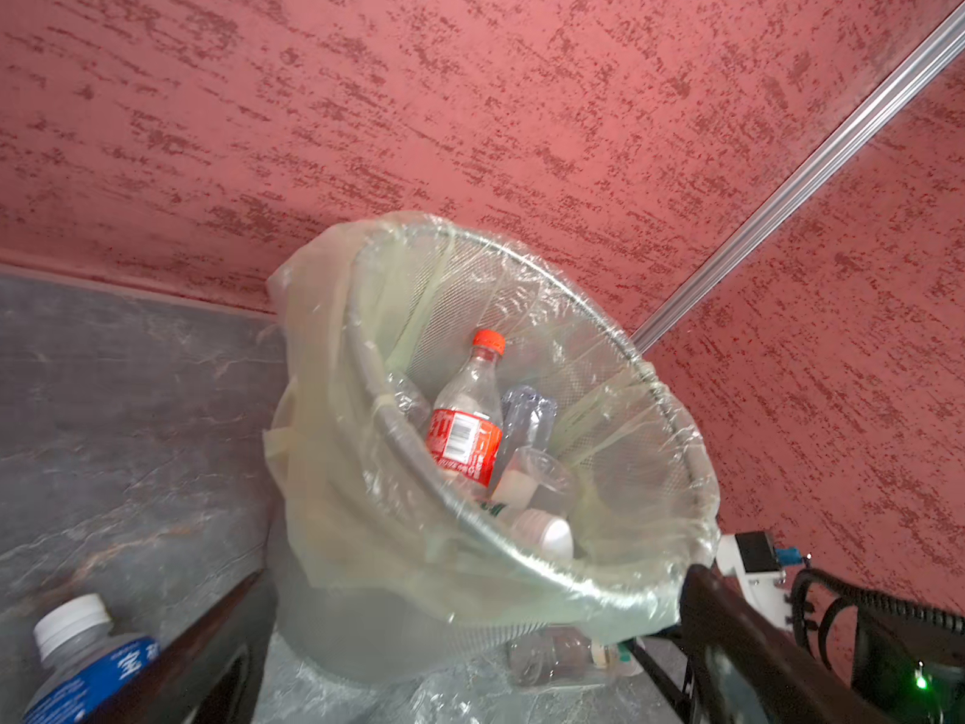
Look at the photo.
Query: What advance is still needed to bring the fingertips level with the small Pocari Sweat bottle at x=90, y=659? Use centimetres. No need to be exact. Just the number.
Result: 9
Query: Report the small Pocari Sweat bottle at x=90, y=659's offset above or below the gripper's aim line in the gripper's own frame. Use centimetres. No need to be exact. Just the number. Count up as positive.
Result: -18
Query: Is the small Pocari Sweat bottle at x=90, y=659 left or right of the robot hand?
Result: left
